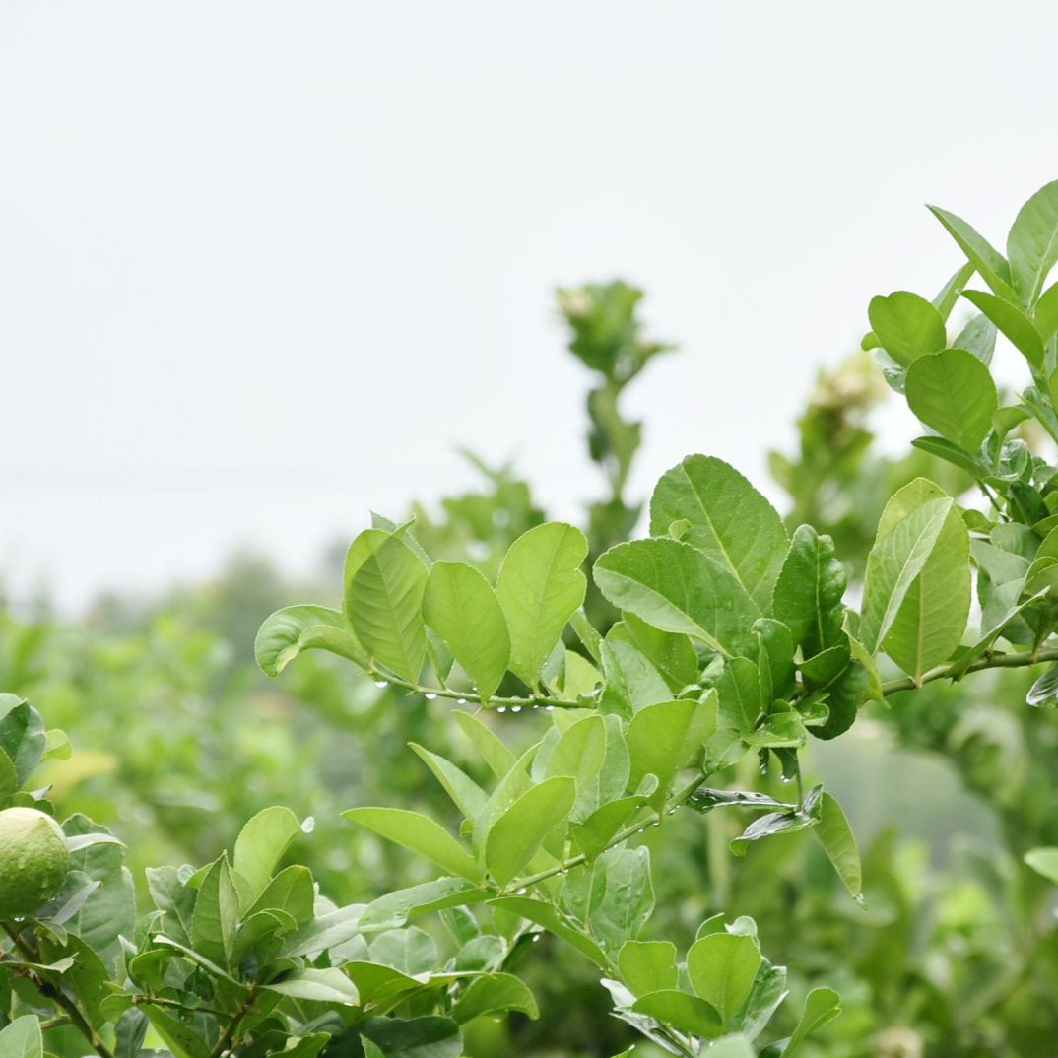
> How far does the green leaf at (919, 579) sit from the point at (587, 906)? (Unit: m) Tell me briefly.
Close to 0.205m.
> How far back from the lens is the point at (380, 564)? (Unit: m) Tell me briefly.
Close to 0.829m.
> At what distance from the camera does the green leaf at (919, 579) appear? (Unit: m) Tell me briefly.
Roughly 0.809m from the viewpoint.
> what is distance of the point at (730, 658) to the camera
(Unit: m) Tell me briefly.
Approximately 0.795m.
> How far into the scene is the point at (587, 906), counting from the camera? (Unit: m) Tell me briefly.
Close to 0.885m.
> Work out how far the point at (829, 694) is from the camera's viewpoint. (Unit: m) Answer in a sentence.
I'd estimate 0.802m.
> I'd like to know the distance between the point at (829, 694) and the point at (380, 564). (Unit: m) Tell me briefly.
Just about 0.186m.
